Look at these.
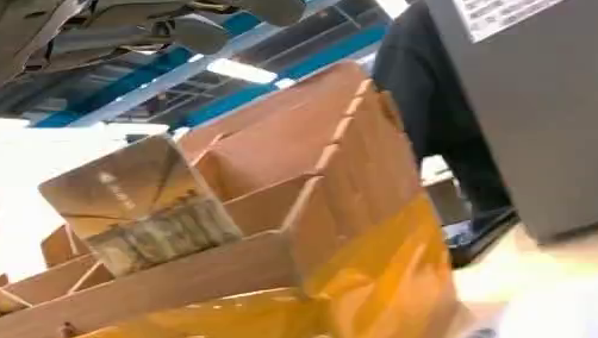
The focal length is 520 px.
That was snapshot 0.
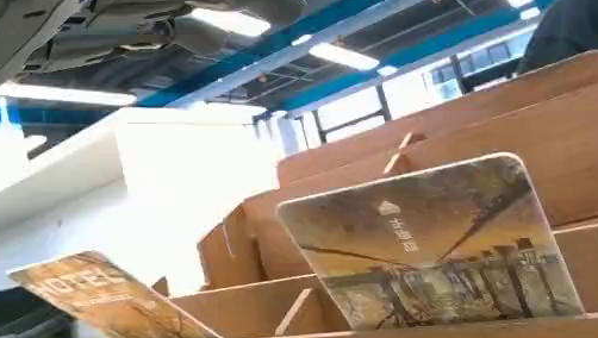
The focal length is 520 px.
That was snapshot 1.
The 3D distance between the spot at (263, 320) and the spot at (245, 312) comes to 0.007 m.
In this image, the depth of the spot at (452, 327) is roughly 0.108 m.
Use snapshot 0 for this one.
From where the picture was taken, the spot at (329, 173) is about 0.156 m away.
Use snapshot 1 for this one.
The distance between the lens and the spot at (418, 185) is 0.092 m.
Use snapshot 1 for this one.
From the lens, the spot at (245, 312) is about 0.176 m away.
